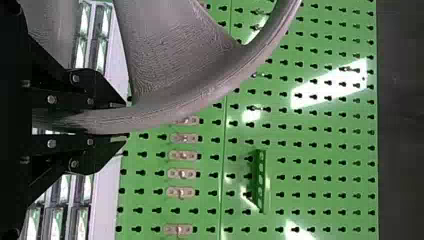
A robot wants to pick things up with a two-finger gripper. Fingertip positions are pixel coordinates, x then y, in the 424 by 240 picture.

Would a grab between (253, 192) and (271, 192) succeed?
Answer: Yes

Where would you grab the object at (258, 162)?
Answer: [[251, 176], [274, 175]]

